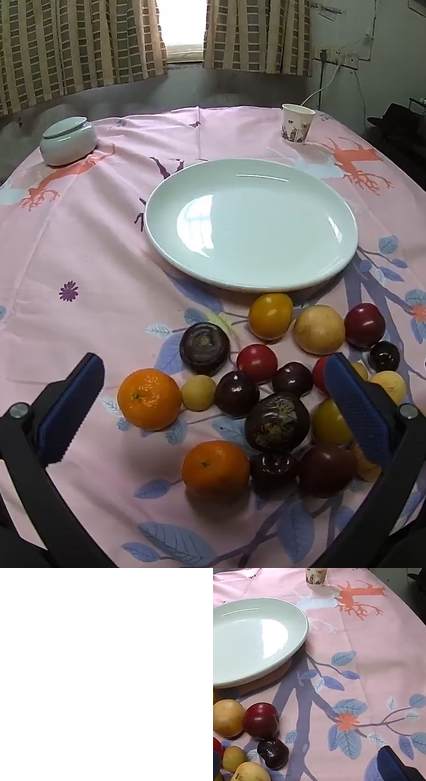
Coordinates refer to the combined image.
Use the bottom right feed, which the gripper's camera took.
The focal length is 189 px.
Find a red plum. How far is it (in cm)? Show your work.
Position in the image: (261, 720)
Edges: (260, 702), (260, 739)
Apparent size = 739 - 702 = 37 px
Actual size ≈ 3.9 cm
Distance from the camera = focal length * actual size / apparent size = 189 * 3.9 / 37 = 19.9 cm
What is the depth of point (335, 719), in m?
0.219
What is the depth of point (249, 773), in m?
0.150
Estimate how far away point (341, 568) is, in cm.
58.6
